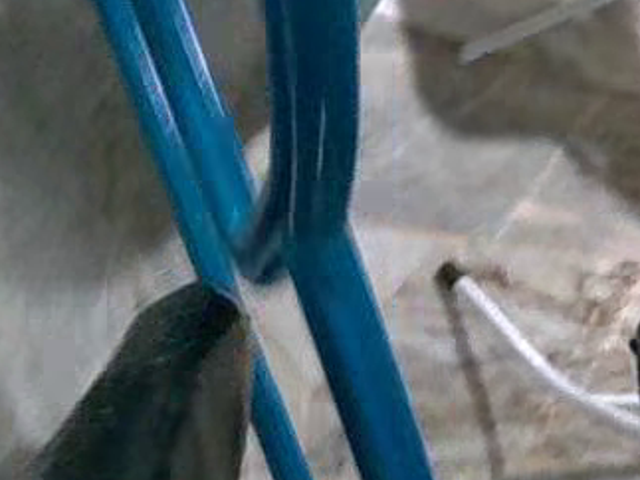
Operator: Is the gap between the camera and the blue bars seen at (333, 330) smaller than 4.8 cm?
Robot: nope
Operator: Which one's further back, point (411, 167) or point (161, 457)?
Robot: Point (411, 167) is more distant.
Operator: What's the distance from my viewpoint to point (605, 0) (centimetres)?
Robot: Roughly 104 cm.
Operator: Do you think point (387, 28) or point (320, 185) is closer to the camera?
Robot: It looks like point (320, 185) is nearer.
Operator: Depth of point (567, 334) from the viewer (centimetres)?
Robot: Somewhere near 107 cm.
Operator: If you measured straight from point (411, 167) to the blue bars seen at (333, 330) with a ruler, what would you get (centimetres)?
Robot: I get 94 cm.
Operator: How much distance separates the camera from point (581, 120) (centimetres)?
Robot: Somewhere near 122 cm.
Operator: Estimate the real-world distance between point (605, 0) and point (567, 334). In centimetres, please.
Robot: Somewhere around 44 cm.
